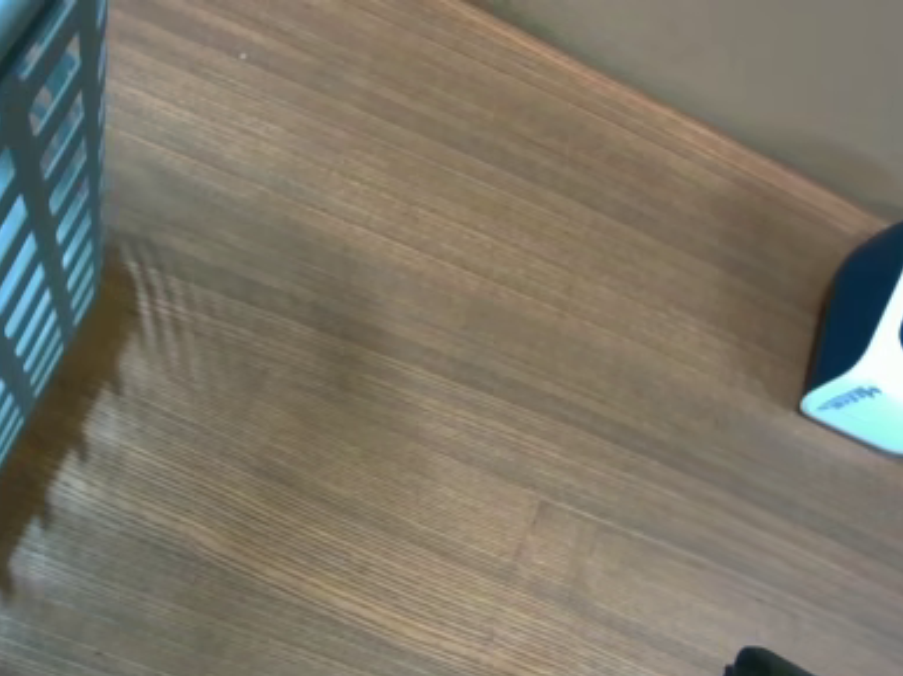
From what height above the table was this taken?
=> 39.0 cm
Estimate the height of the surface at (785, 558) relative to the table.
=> 0.0 cm
